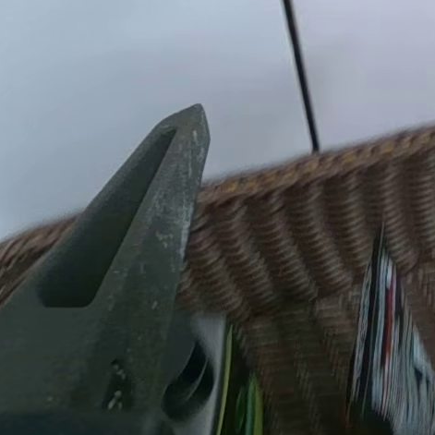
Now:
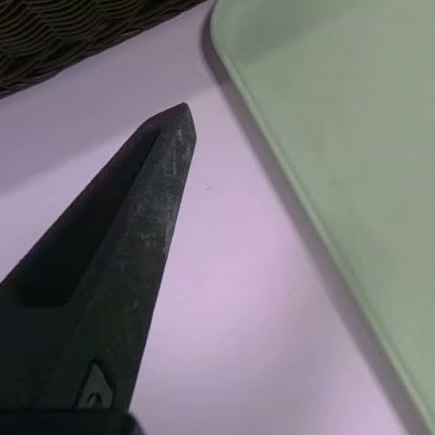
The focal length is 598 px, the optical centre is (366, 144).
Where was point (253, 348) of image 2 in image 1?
out of view
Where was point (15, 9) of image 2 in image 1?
out of view
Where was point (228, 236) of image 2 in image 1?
out of view
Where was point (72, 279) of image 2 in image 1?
on the gripper
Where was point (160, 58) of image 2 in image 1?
out of view
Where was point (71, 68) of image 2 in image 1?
out of view
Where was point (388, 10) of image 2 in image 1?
out of view
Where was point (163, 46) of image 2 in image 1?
out of view
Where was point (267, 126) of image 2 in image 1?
out of view
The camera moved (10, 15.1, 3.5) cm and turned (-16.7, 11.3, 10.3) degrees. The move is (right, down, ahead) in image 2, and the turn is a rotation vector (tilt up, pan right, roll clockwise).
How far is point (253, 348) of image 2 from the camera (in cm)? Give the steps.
Same point in image 1: out of view, so can't triangulate
Depth ≈ 23.8 cm
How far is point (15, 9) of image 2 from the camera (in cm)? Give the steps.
Same point in image 1: out of view, so can't triangulate
Depth ≈ 22.4 cm
